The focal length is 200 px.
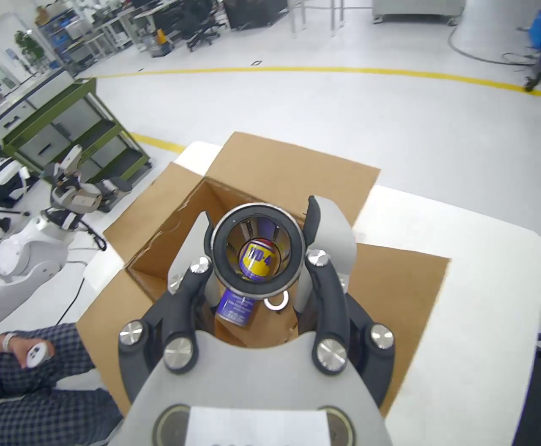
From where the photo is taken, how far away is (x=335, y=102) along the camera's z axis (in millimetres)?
1754

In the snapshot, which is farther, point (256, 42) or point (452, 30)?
point (256, 42)

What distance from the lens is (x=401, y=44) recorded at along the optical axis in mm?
2031

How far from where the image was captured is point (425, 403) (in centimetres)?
28.1

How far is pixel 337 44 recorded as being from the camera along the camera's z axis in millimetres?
2312

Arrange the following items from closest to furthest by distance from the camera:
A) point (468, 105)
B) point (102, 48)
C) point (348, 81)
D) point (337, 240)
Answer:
point (337, 240) → point (468, 105) → point (348, 81) → point (102, 48)

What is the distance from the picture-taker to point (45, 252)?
0.352 metres

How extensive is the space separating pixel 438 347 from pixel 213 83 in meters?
2.980

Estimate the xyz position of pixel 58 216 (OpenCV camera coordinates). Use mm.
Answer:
(-380, 3, 351)

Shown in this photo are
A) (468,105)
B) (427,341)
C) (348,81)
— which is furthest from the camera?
(348,81)

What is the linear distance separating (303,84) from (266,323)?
2284 millimetres

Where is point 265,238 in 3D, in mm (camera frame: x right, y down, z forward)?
(1, 13, 114)

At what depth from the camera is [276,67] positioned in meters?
2.333

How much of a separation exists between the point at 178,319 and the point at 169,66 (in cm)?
413.3

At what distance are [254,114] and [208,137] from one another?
49.2cm

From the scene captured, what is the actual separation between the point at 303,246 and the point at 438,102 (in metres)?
2.121

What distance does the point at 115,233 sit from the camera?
1.347ft

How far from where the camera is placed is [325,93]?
6.091 ft

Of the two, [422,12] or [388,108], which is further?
[422,12]

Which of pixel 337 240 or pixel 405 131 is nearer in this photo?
pixel 337 240

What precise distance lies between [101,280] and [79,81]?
4.689ft

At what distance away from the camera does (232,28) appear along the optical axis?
3359mm

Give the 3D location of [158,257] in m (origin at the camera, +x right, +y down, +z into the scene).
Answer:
(-0.215, 0.087, 0.406)
